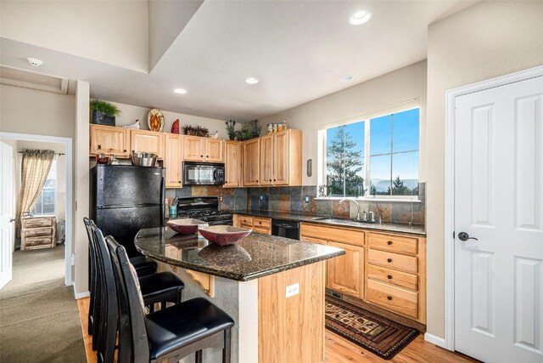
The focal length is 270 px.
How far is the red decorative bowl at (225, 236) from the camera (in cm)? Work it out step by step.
Edge pixels: (198, 230), (252, 230)
Real size ≈ 34.9 cm
Size in the image = 252 - 198 = 54 px
Distance from the camera = focal length · real size / size in the image = 270 · 34.9 / 54 = 174.5 cm
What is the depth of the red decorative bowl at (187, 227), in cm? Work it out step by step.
Edge pixels: (168, 227), (208, 224)
Real size ≈ 33.1 cm
Size in the image = √((208 - 168)² + (227 - 224)²) = 40 px
Distance from the camera = focal length · real size / size in the image = 270 · 33.1 / 40 = 223.4 cm
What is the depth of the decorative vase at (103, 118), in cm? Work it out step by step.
Edge pixels: (91, 116), (115, 119)
Real size ≈ 34.0 cm
Size in the image = √((115 - 91)² + (119 - 116)²) = 24 px
Distance from the camera = focal length · real size / size in the image = 270 · 34.0 / 24 = 382.5 cm
